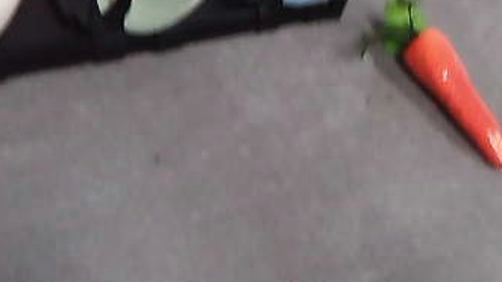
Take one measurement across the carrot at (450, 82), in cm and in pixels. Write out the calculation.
Physical span ≈ 3.7 cm
Opposite edges: (434, 98), (466, 68)
Span in pixels = √((466 - 434)² + (98 - 68)²) = 44 px
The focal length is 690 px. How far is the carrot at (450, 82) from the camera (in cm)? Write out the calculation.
Distance from the camera = focal length · physical span / span in pixels = 690 · 3.7 / 44 = 58.0 cm
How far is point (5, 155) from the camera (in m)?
0.443
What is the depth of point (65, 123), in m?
0.472
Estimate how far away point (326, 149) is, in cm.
52.8
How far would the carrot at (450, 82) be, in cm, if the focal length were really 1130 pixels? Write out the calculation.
Distance from the camera = focal length · physical span / span in pixels = 1130 · 3.7 / 44 = 95.0 cm
